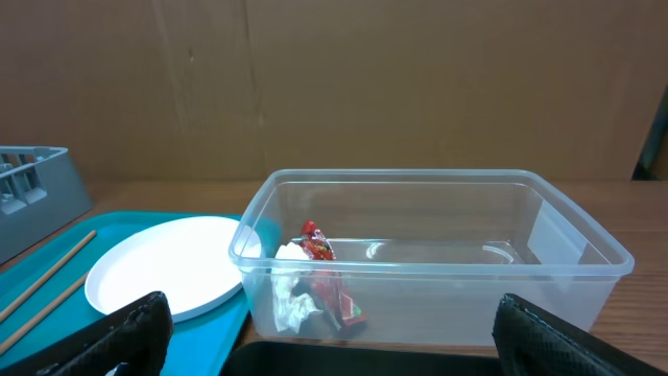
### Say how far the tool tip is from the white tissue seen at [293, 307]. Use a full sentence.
The separation between the fingertips and the white tissue seen at [293, 307] measures 20.7 cm.

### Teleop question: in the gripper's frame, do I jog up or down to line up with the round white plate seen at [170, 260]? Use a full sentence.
To aim directly at the round white plate seen at [170, 260], the end effector must shift, in its own frame, down.

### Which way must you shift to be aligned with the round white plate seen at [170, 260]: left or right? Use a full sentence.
Measured against the claw, the round white plate seen at [170, 260] lies left.

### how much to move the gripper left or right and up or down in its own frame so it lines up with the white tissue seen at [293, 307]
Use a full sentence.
Aligning the claw with the white tissue seen at [293, 307] in the gripper's frame takes 3.3 cm to the left and 14.2 cm down.

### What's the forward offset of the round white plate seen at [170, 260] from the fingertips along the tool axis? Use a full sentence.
The fingertips would draw even with the round white plate seen at [170, 260] after a forward move of 26.3 cm.

